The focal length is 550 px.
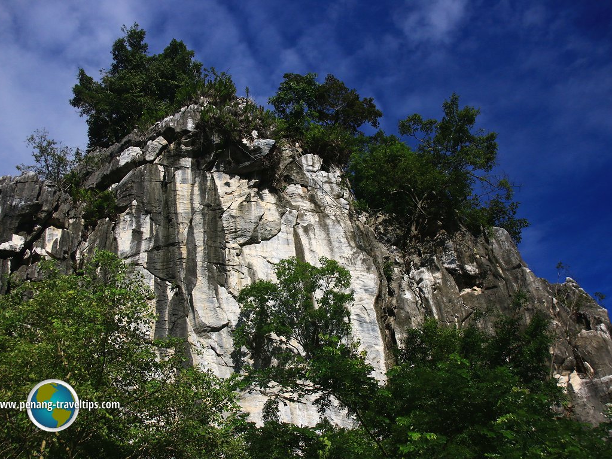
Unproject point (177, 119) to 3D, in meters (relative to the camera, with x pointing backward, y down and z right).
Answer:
(-24.91, -4.96, -5.80)

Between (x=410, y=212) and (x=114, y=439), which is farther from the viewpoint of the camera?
(x=410, y=212)

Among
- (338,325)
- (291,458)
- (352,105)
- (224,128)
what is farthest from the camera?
(352,105)

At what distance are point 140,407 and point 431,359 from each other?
11636 mm

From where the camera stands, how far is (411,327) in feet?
73.7

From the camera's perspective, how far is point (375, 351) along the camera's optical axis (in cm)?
2076

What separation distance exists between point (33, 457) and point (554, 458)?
31.6 feet

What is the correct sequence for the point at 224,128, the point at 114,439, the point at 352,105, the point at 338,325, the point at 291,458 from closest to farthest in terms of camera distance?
the point at 114,439 < the point at 291,458 < the point at 338,325 < the point at 224,128 < the point at 352,105

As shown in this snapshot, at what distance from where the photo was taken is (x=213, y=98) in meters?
26.7

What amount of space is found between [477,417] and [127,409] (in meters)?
8.09

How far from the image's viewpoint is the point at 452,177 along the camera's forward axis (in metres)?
28.2

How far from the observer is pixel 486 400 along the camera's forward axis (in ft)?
43.4

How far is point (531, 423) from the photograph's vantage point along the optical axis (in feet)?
39.4

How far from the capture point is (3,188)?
72.8 ft

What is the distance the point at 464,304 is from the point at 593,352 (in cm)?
564

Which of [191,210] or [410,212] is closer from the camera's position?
[191,210]

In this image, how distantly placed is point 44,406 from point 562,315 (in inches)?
871

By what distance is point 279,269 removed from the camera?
67.7 ft

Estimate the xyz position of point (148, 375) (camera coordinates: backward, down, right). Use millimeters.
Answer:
(-12545, 3331, -3591)

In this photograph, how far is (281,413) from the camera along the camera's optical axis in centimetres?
1836

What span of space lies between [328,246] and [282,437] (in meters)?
10.8

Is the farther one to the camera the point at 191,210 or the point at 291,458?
the point at 191,210

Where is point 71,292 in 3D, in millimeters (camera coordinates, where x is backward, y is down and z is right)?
(-11824, 1363, -5042)
